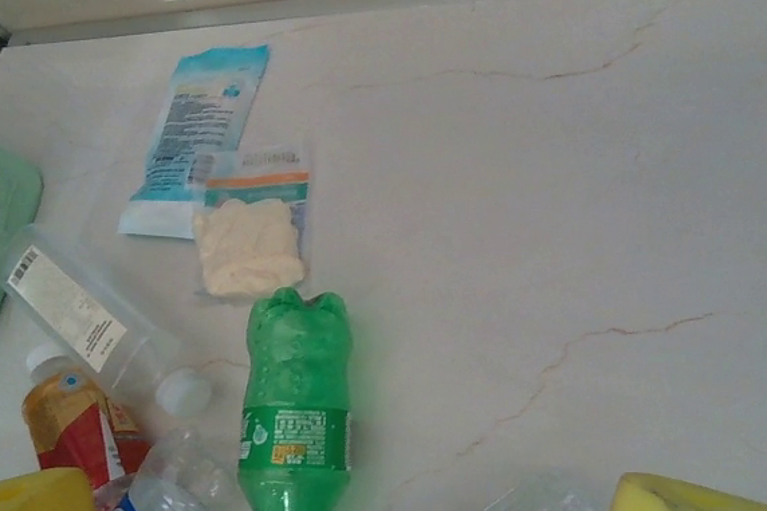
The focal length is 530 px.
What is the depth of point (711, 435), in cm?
25.0
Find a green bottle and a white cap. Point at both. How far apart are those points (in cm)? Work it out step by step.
Green bottle: at (295, 439), depth ~ 26.4 cm
White cap: at (184, 392), depth ~ 31.8 cm
Offset in the image plane ~ 7.4 cm
Depth offset = 31.8 - 26.4 = 5.4 cm
Straight-line distance = sqrt(offset in the image plane**2 + depth offset**2) = sqrt(7.4**2 + 5.4**2) = 9.2 cm
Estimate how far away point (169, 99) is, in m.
0.449
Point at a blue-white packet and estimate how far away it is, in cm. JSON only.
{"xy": [215, 83], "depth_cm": 43.2}
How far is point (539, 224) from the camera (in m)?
0.311
